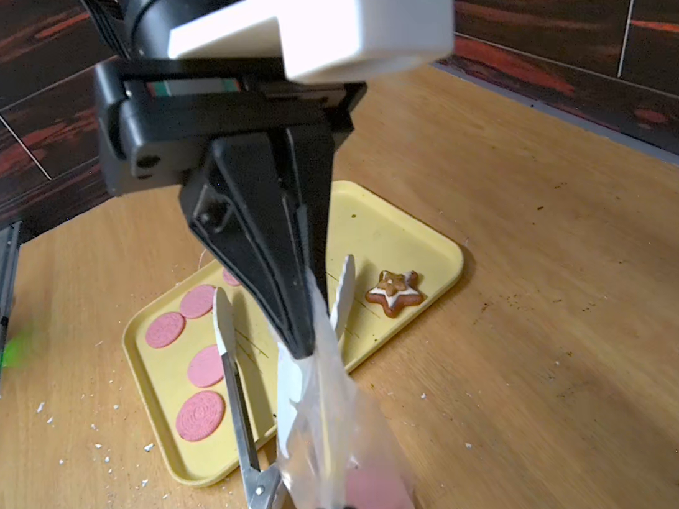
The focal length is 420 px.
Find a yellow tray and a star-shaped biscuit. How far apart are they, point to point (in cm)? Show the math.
Yellow tray: pixel (377, 233), depth ≈ 45.0 cm
Star-shaped biscuit: pixel (394, 293), depth ≈ 37.3 cm
Difference across the image ≈ 6.0 cm
Depth difference = 45.0 - 37.3 = 7.7 cm
Straight-line distance = √(difference across the image² + depth difference²) = √(6.0² + 7.7²) = 9.8 cm
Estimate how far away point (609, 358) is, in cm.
29.8
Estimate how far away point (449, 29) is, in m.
0.093
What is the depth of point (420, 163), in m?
0.510
